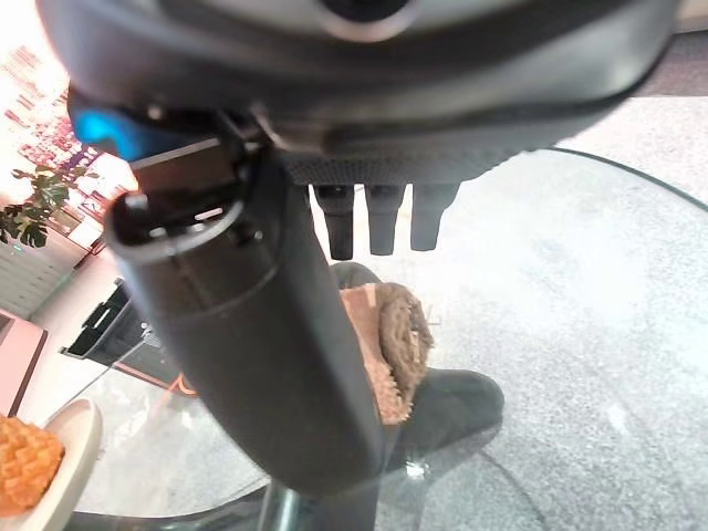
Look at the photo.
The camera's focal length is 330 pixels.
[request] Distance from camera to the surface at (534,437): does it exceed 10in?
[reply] Yes
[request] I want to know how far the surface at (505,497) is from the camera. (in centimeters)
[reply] 42.2cm
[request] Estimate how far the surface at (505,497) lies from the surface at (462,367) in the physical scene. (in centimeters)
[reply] 18.4cm
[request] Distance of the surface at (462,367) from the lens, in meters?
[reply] 0.554m
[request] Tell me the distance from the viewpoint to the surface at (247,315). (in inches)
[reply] 2.4in
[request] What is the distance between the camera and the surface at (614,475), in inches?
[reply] 15.1in
